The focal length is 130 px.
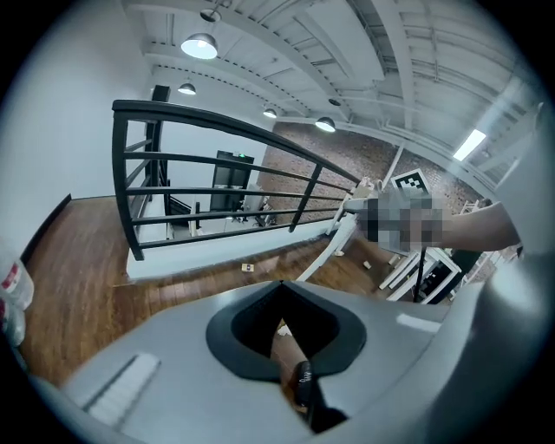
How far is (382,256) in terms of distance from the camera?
79.22 inches

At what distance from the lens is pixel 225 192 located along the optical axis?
77.4 cm

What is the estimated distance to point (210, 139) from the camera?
4339 mm

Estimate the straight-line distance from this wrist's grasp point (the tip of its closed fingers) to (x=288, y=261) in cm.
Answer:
121.3

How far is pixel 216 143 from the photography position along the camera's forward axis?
15.130ft

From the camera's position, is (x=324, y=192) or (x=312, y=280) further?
(x=324, y=192)

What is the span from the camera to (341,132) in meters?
3.618

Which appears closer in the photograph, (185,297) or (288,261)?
(185,297)

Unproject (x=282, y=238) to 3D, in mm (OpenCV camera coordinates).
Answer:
(43, 212, 1405)

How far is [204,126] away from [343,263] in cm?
185.8

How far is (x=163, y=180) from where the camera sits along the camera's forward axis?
223.8 centimetres

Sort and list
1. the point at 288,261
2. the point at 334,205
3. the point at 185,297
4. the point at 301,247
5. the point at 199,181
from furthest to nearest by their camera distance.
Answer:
the point at 199,181 > the point at 334,205 > the point at 301,247 > the point at 288,261 > the point at 185,297

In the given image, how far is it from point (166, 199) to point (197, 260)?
9.182ft

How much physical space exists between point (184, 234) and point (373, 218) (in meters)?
5.121

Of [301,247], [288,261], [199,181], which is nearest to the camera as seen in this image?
[288,261]

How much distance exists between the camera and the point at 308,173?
474.9cm

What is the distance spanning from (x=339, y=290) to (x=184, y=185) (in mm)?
5989

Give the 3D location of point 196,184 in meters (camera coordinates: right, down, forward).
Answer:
(-3.514, -1.478, 4.974)

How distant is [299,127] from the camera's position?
481.3 cm

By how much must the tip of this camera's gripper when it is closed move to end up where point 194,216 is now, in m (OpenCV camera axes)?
(-0.528, -0.067, 0.621)

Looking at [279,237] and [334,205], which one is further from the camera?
[334,205]

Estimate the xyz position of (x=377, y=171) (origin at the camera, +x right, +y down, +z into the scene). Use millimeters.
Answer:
(2784, -1330, 3020)

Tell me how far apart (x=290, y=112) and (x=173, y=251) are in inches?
276.19

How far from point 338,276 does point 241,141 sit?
20.051 ft

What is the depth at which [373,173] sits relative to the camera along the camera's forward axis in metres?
3.115

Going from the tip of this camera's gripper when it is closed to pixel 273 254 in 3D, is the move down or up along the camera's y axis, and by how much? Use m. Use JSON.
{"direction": "down", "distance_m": 0.307}

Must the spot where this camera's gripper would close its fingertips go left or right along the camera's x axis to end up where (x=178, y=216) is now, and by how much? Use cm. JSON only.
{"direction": "left", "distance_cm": 60.2}
